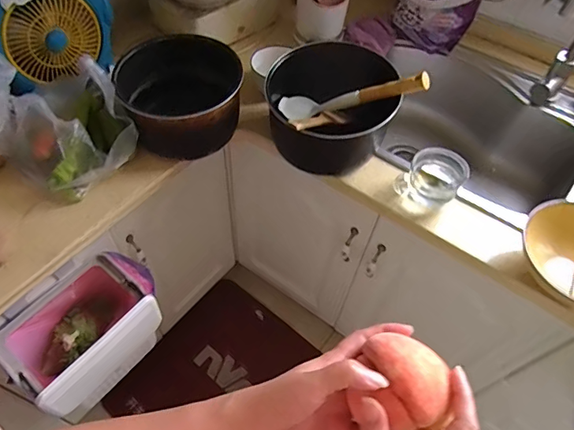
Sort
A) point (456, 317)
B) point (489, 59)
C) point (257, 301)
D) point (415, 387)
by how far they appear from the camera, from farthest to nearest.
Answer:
point (257, 301)
point (489, 59)
point (456, 317)
point (415, 387)

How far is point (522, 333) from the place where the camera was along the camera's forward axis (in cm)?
85.7

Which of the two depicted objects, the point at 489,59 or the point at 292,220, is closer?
the point at 489,59

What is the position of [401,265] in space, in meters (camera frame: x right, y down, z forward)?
(0.234, 0.106, 0.938)

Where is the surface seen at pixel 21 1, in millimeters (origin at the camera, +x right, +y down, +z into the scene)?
(-464, -373, 746)

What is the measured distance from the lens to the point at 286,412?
1.110 feet

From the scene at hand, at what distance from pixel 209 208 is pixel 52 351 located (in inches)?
20.42

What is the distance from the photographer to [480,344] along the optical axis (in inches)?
35.93

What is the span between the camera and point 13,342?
2.421ft

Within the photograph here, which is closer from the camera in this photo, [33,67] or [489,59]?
[33,67]

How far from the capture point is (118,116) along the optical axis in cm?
72.6

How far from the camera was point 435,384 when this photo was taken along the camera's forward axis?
0.34m

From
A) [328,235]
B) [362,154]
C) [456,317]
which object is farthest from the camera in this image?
[328,235]

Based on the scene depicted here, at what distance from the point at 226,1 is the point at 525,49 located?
2.132ft

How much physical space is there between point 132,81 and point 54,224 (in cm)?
32.0

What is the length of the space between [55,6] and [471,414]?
0.90 m

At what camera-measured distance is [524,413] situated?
1.08 metres

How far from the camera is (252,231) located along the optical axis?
1.26m

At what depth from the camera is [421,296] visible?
931mm

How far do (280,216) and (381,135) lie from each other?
47.8 cm

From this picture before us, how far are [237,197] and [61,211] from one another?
498 millimetres

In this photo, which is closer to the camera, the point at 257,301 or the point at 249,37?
the point at 249,37

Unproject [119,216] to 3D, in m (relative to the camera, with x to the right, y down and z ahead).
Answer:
(-0.307, 0.002, 0.783)
